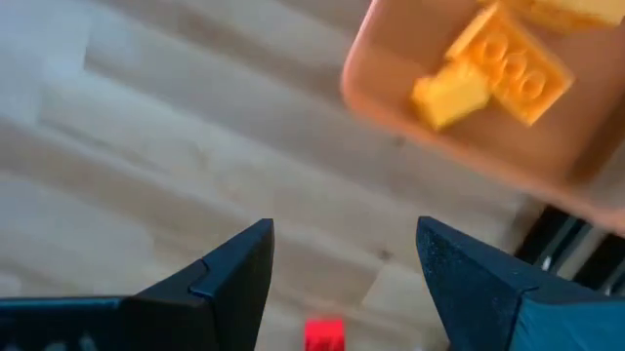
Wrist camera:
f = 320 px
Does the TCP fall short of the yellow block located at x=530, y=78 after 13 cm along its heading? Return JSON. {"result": false}
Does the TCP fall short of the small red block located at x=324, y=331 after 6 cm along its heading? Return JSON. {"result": true}
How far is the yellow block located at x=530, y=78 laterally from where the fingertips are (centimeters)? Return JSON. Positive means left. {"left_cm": -11.3}
